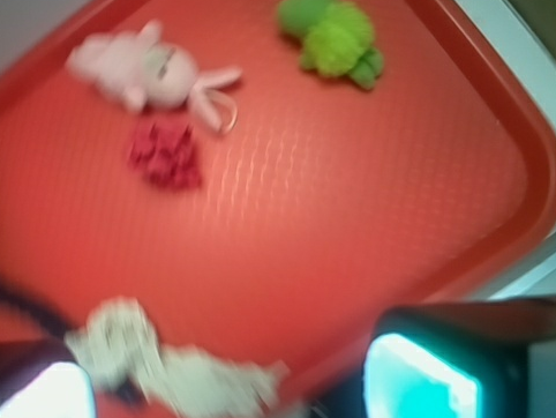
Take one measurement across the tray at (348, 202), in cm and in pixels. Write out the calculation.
Actual span ~ 30.9 cm
Opposite edges: (95, 0), (349, 369)
Apparent span = sqrt((349 - 95)**2 + (369 - 0)**2) = 448 px
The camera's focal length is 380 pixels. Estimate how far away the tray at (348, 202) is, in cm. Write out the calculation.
Depth = focal length * actual span / apparent span = 380 * 30.9 / 448 = 26.2 cm
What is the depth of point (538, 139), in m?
0.219
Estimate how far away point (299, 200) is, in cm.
24.9
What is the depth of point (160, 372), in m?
0.244
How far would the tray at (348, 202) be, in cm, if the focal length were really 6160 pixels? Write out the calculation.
Depth = focal length * actual span / apparent span = 6160 * 30.9 / 448 = 424.9 cm
